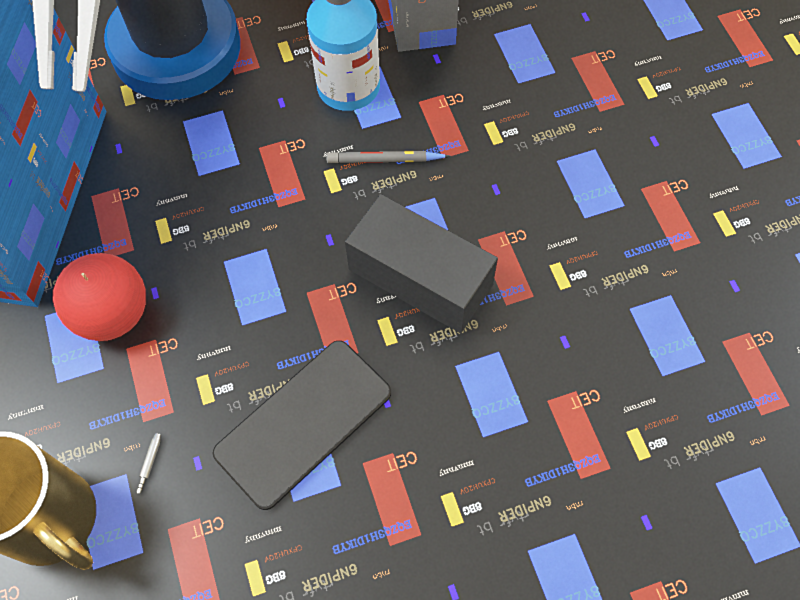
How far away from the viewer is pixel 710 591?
2.387 ft

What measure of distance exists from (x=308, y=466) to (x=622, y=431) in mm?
275

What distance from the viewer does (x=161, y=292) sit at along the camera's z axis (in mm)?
846

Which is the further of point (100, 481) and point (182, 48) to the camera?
point (182, 48)

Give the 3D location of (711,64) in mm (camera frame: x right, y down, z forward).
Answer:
(330, -250, 950)

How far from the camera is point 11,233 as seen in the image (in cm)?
77.5

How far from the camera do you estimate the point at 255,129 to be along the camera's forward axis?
0.923m

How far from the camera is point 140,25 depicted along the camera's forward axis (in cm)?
87.7

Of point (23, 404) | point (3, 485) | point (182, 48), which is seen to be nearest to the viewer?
point (3, 485)

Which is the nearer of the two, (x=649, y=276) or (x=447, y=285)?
(x=447, y=285)

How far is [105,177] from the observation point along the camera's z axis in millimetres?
901

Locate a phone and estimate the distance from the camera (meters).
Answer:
[301,424], 0.782 meters

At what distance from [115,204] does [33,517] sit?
347 mm

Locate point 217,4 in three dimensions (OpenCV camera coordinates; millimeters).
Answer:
(-193, -313, 948)

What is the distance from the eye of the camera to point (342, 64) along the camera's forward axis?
0.864 m

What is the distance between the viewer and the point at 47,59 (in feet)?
1.760

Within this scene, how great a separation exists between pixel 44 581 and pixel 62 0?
629 mm

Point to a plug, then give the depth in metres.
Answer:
(149, 460), 0.771 metres

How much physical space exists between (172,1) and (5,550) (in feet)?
1.687
